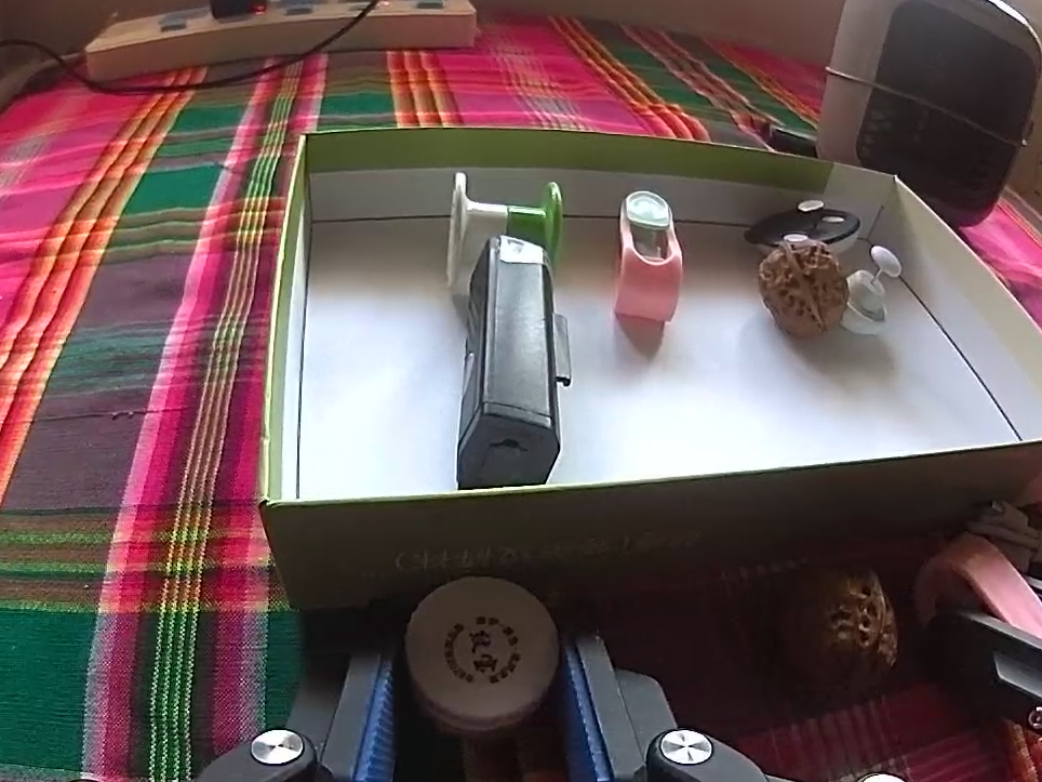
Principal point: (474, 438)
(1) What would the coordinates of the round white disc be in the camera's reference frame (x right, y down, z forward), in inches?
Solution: (0.0, 1.3, 4.2)
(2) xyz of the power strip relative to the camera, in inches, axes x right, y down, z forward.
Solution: (-4.8, -10.1, 13.4)
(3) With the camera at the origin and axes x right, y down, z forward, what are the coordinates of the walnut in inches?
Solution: (4.0, -2.0, 7.3)
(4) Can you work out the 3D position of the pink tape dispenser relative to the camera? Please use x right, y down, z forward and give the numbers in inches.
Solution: (2.0, -2.3, 7.4)
